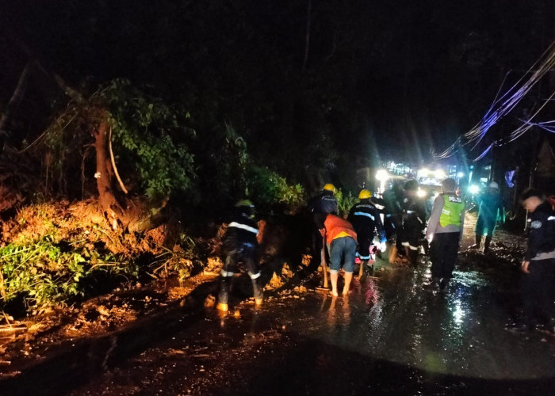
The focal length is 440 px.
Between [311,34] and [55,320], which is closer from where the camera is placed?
[55,320]

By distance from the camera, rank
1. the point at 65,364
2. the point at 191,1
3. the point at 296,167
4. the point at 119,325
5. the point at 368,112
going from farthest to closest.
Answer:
the point at 368,112, the point at 296,167, the point at 191,1, the point at 119,325, the point at 65,364

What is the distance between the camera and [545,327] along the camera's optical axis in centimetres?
575

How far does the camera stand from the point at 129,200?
8.73 metres

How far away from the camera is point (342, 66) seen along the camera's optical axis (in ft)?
58.1

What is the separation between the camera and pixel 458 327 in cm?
587

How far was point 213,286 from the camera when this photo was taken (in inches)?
293

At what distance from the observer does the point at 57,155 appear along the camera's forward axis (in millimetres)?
8203

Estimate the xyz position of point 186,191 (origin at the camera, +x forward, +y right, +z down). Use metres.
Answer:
(9.57, -1.98, -0.15)

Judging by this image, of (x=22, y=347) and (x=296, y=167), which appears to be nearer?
(x=22, y=347)

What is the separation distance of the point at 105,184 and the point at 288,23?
11.1 metres

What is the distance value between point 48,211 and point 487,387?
760 cm

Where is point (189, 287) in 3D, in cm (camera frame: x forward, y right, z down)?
(734, -148, 151)

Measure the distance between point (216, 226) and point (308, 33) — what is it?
31.8ft

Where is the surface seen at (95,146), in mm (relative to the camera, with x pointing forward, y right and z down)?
(8375, -3473, -991)

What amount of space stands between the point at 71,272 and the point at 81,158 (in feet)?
9.65

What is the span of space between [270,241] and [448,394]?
636cm

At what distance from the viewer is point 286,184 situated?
1388 cm

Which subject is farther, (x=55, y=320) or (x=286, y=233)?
(x=286, y=233)

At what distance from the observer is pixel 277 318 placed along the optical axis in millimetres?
5922

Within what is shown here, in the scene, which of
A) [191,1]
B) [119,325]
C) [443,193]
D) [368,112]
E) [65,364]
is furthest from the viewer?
[368,112]

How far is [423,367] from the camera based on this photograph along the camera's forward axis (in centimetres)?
462

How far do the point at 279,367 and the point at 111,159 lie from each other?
5620mm
